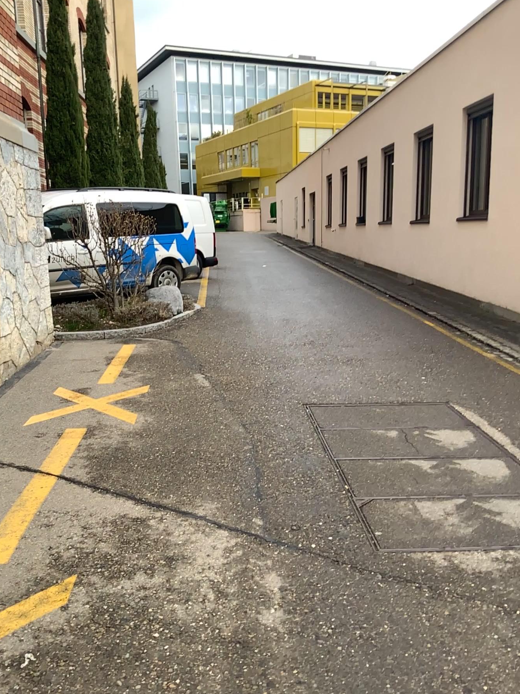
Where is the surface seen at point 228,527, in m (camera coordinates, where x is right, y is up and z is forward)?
(-0.15, -0.88, 3.02)

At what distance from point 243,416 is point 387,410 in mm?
1093

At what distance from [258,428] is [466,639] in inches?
91.2

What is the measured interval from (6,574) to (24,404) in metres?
2.42

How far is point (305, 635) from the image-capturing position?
88.8 inches

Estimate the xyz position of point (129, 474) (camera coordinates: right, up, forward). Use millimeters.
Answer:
(-758, -743, 3603)

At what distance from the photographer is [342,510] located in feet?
10.6

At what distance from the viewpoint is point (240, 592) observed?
2.51 m

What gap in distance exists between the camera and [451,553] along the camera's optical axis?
9.30 feet

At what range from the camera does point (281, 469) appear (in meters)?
3.73

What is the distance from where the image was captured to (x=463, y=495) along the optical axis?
341 cm

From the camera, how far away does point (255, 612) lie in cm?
238

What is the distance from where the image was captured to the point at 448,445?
4.07 meters

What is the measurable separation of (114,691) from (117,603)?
17.8 inches

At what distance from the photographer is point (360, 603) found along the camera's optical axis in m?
2.45

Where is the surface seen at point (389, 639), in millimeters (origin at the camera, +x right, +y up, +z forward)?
(468, -1053, 2250)

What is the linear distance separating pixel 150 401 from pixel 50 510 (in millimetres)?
1802

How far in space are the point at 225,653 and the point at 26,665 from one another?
0.68 meters
